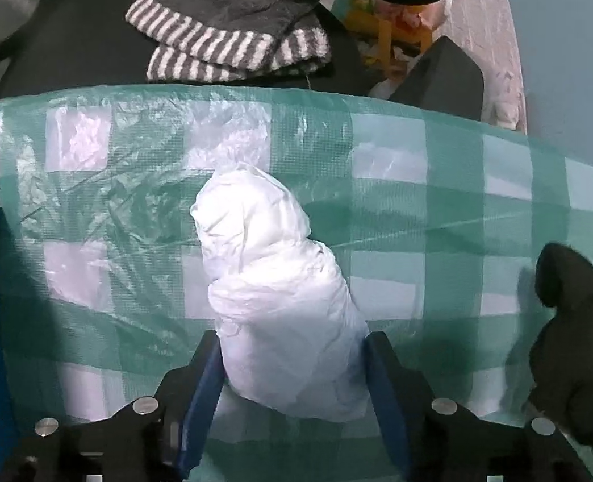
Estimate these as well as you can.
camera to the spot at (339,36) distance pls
roughly 36.2 cm
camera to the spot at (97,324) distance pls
roughly 13.1 cm
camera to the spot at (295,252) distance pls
roughly 9.9 cm
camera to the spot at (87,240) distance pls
roughly 12.9 cm
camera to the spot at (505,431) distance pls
roughly 6.5 cm
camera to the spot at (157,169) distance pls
roughly 13.3 cm
